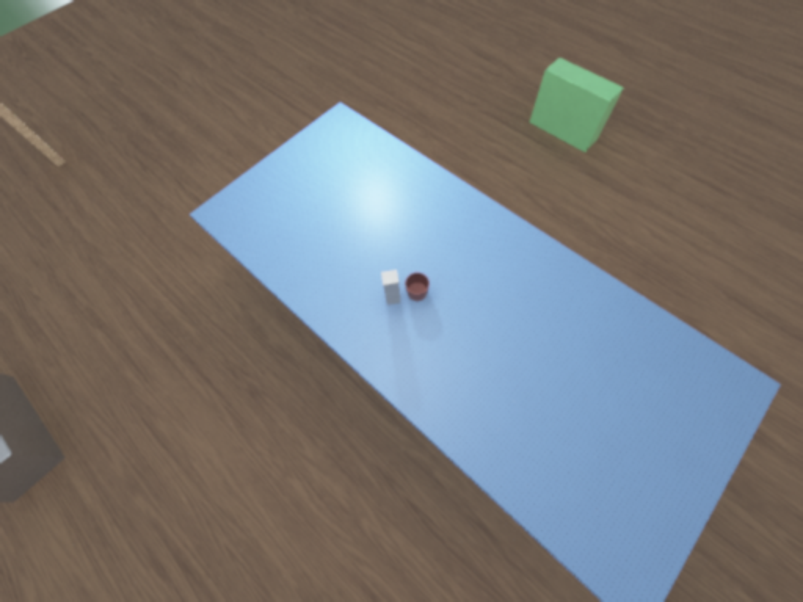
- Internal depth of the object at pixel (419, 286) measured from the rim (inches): 2
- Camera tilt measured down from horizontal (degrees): 65
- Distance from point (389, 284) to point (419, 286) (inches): 6
